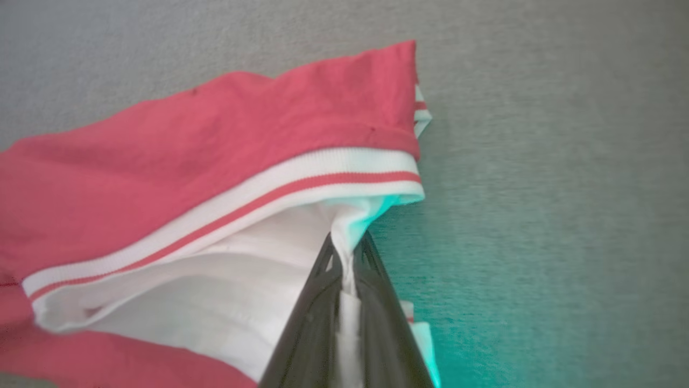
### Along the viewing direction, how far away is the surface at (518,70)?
Roughly 12.2 centimeters

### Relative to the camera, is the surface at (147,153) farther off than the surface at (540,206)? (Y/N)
Y

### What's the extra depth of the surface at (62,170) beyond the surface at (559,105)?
Roughly 3.0 centimeters

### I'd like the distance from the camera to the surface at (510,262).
Roughly 10.2 centimeters

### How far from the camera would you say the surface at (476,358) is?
Roughly 9.6 centimeters

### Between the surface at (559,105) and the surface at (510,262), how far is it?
Roughly 7.5 centimeters

